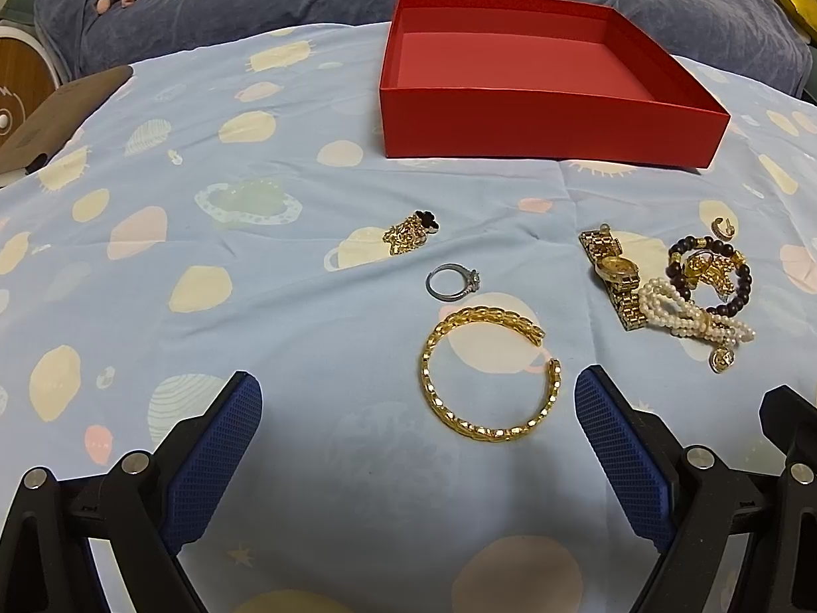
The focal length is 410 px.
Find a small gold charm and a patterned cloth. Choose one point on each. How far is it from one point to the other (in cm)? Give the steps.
Small gold charm: pixel (406, 234), depth ≈ 21.1 cm
Patterned cloth: pixel (204, 234), depth ≈ 21.0 cm
Difference in the image plane ≈ 11.6 cm
Depth difference = 21.1 - 21.0 = 0.1 cm
Straight-line distance = sqrt(difference in the image plane^2 + depth difference^2) = sqrt(11.6^2 + 0.1^2) = 11.6 cm
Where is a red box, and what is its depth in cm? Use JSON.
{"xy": [484, 76], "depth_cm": 33.1}
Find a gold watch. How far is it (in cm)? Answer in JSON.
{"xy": [616, 270], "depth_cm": 18.7}
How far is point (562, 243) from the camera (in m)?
0.21
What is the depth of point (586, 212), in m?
0.22
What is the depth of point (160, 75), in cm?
37.4
